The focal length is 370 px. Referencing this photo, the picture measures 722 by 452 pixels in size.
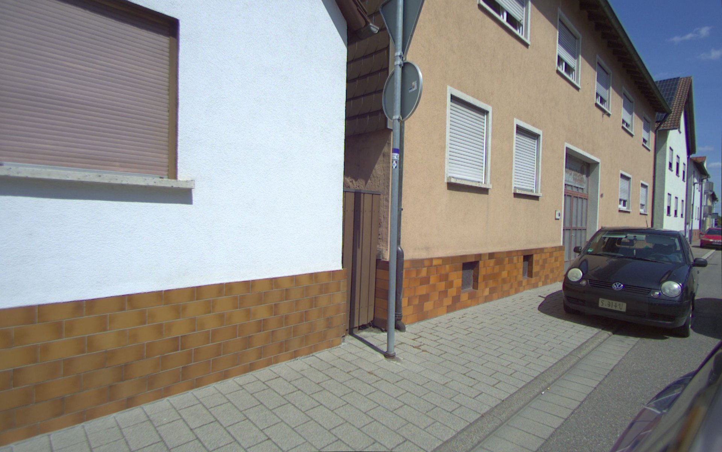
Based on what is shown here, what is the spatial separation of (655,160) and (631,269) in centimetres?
1744

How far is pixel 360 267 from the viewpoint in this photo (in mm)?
4605

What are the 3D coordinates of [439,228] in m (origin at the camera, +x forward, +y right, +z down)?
(5.60, 1.25, 0.09)

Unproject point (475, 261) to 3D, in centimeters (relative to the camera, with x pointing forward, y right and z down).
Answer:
(634, 202, 65)

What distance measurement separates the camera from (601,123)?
11483mm

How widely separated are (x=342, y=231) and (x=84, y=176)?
242cm

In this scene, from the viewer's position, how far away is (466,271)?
628 centimetres

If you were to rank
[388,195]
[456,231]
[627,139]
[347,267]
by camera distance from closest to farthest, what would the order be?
[347,267]
[388,195]
[456,231]
[627,139]

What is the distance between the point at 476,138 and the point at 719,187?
2770 inches

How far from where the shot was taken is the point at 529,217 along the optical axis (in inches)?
311

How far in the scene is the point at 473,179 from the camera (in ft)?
20.0

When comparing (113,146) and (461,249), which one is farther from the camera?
(461,249)

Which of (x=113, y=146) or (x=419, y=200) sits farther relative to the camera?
(x=419, y=200)

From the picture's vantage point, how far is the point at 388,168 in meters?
4.84

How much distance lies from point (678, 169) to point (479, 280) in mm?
26417

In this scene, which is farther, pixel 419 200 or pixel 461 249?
pixel 461 249

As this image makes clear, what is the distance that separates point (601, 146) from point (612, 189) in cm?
196

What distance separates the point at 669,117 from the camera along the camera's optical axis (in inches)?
849

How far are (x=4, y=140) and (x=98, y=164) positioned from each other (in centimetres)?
50

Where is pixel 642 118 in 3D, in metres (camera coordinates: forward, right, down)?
(15.91, 12.20, -4.21)

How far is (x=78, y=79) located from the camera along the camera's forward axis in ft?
8.35

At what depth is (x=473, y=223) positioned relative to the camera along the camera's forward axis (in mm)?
6279

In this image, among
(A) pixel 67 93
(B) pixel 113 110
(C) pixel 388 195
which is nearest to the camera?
(A) pixel 67 93
